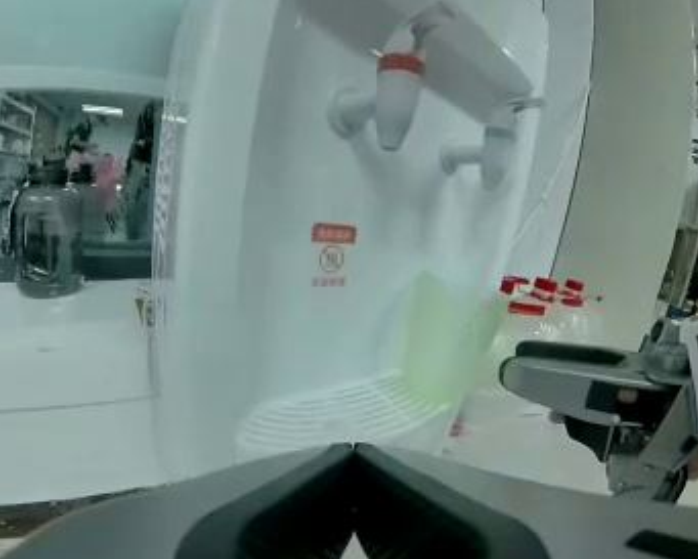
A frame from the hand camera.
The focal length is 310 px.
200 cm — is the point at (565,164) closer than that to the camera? yes
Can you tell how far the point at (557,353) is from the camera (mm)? 234 mm
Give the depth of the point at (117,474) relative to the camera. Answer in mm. 340 mm
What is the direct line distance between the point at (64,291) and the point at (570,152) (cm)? 159.8 cm
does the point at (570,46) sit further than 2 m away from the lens no
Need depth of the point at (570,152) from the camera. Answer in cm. 104.5 cm
